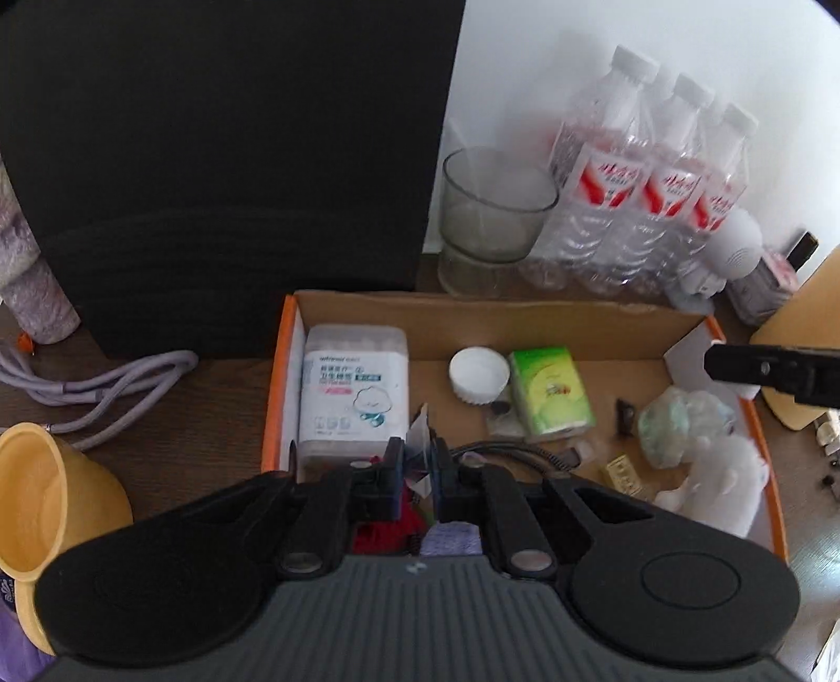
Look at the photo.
Please work out how wide the small white cap at pixel (479,372) is. Report lengths in m. 0.043 metres
Camera distance of the small white cap at pixel (479,372), in m? 0.270 metres
